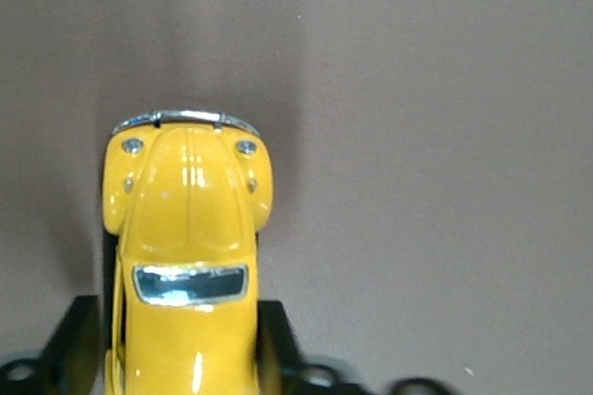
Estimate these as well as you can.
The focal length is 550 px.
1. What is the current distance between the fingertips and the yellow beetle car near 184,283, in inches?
Around 1.4 inches
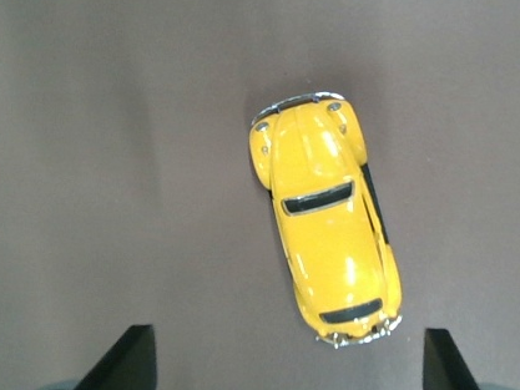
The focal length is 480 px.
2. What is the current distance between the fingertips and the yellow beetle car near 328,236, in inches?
Around 1.7 inches
